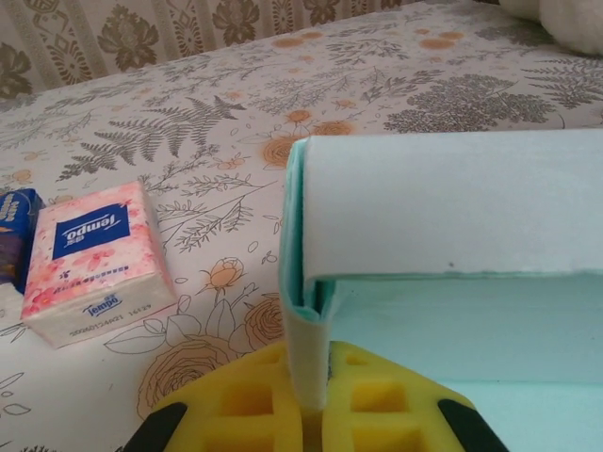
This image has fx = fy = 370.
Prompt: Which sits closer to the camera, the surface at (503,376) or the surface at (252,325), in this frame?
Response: the surface at (503,376)

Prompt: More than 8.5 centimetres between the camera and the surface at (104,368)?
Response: yes

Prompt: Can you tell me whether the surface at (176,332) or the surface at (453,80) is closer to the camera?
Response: the surface at (176,332)

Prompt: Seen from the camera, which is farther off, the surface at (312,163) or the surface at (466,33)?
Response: the surface at (466,33)

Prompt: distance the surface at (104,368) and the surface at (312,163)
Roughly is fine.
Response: 14 centimetres

